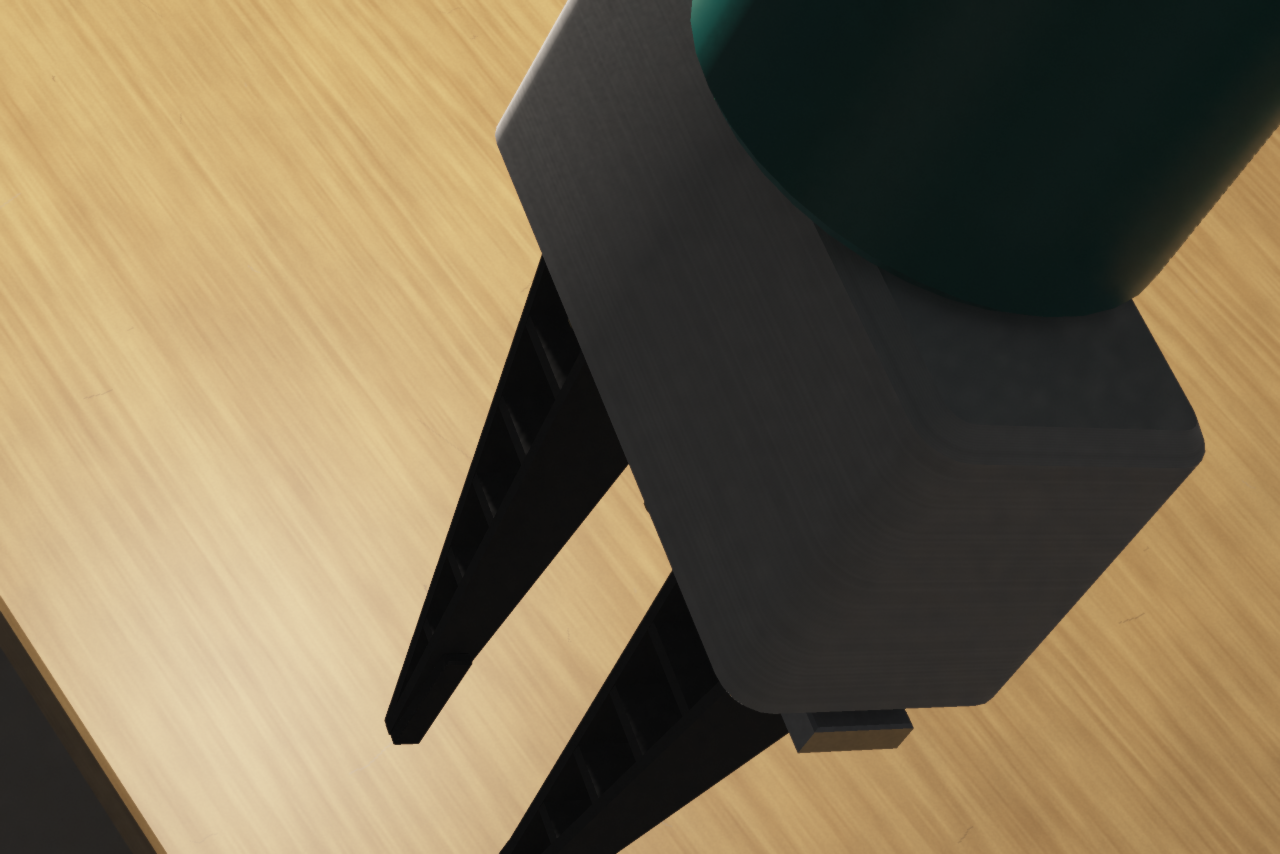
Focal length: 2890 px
Where along the depth axis is the surface at x=1053, y=590, counting from the camera? Answer in a sentence.
Answer:
The surface at x=1053, y=590 has a depth from the camera of 15.0 in.
Is it the surface at x=1018, y=832 or the surface at x=821, y=126 that's closer to the camera? Answer in a sentence.
Answer:
The nearer to the camera, of the surface at x=1018, y=832 and the surface at x=821, y=126, is the surface at x=821, y=126.
Is the surface at x=1018, y=645 less than 6.2 in out from the lens? Answer yes or no.
Answer:
no
how about the surface at x=678, y=476, is it farther than 37 in from the camera
Answer yes or no.
Answer:
no
How far does the surface at x=977, y=475 lie from the point of view of this shot? Answer in a sentence.
Answer:
The scene depth at the surface at x=977, y=475 is 13.8 in.
What's the range from the camera to the surface at x=750, y=685? Answer in a sentence.
Answer:
From the viewpoint of this photo, the surface at x=750, y=685 is 14.9 in away.
